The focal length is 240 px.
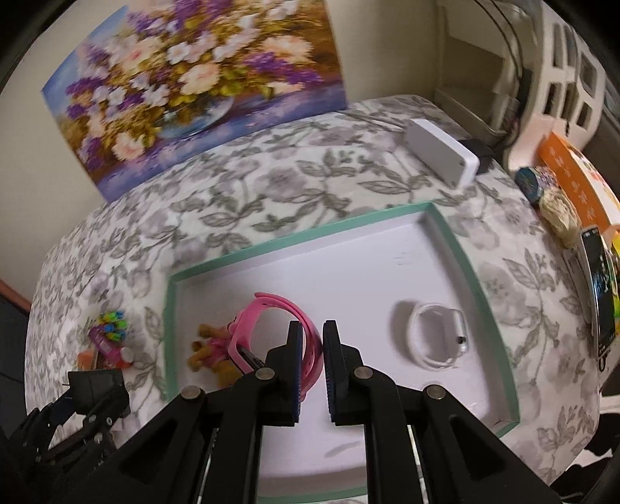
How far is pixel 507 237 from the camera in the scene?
204mm

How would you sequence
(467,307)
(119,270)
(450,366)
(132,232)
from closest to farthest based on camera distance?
1. (450,366)
2. (467,307)
3. (119,270)
4. (132,232)

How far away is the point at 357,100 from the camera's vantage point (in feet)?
1.257

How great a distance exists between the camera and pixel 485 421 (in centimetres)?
12.9

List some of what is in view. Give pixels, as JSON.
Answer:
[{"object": "pink watch band", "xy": [279, 310]}]

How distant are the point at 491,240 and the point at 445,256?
7.2 cm

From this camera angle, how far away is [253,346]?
20.3cm

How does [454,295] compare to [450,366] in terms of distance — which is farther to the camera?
[454,295]

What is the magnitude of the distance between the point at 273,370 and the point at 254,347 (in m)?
0.133

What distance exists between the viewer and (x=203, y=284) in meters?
0.243

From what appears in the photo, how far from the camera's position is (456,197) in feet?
0.788

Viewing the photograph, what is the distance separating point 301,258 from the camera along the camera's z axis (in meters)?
0.235

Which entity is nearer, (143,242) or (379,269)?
(379,269)

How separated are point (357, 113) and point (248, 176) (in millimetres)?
230

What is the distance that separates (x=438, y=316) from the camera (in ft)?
0.599

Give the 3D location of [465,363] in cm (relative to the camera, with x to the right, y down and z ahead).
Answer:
(13.4, 8.3, 15.9)

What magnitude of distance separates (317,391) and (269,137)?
378mm

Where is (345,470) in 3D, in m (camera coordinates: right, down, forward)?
(0.029, 0.165, 0.139)
